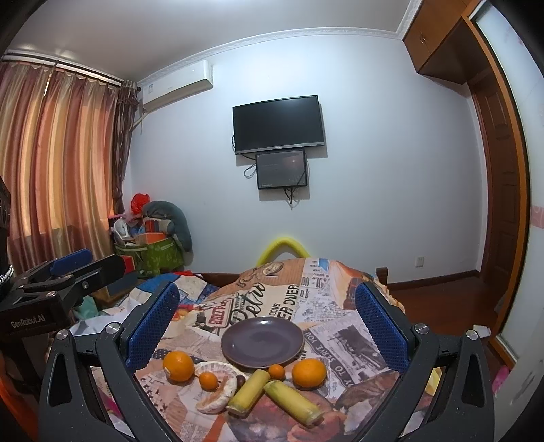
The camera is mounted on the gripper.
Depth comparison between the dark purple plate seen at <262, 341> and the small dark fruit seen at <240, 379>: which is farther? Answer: dark purple plate
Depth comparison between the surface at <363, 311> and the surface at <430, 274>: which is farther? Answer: surface at <430, 274>
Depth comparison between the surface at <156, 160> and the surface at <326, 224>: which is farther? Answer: surface at <156, 160>
